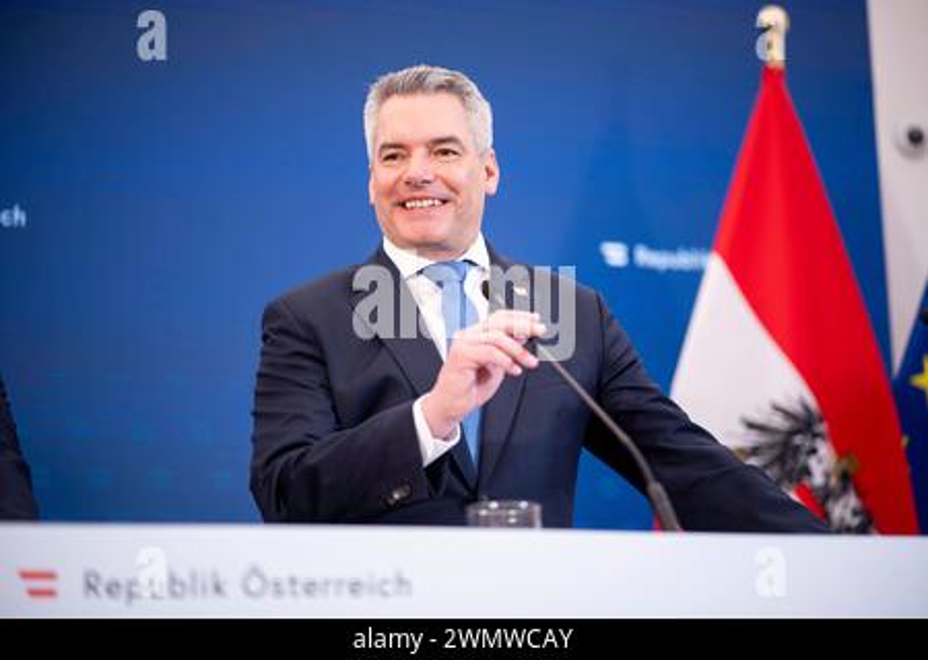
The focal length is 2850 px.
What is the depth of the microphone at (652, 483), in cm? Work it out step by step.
Edges: (513, 288), (679, 531)
True size parallel to the image plane ≈ 41.1 cm
Size in pixels = √((679 − 513)² + (531 − 288)²) = 294 px
Distance = focal length × true size / size in pixels = 2850 × 41.1 / 294 = 398.4 cm
